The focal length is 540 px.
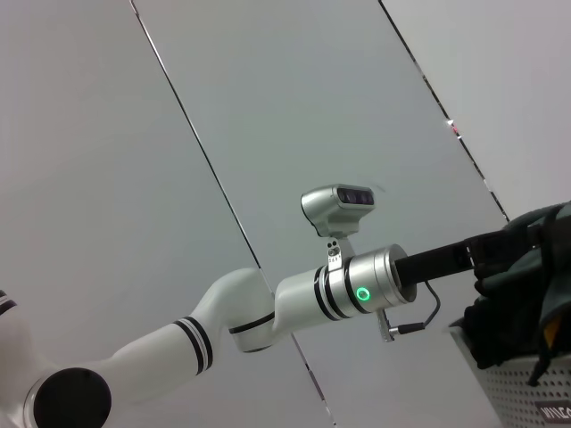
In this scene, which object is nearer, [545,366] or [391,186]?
[545,366]

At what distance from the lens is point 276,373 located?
0.758m

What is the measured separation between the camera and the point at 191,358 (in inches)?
19.70

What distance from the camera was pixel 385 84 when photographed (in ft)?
2.918

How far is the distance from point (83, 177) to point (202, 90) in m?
0.228

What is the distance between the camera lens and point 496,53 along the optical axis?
2.505 ft

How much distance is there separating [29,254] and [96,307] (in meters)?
0.123

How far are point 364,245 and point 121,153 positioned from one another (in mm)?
394

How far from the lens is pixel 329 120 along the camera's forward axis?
0.869 m

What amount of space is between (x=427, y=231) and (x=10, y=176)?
2.057 feet

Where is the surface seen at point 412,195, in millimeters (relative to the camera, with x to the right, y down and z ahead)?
(189, -31, 843)

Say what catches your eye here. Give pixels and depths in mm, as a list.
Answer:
- towel (521,286): 540 mm
- box (521,396): 537 mm

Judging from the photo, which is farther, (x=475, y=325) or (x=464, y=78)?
(x=464, y=78)

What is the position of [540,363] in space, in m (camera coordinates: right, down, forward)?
(0.216, 0.129, 0.474)

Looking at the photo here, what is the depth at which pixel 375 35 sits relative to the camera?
91.0cm

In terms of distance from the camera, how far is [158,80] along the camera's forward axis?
0.866m

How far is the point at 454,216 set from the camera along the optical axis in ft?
2.750
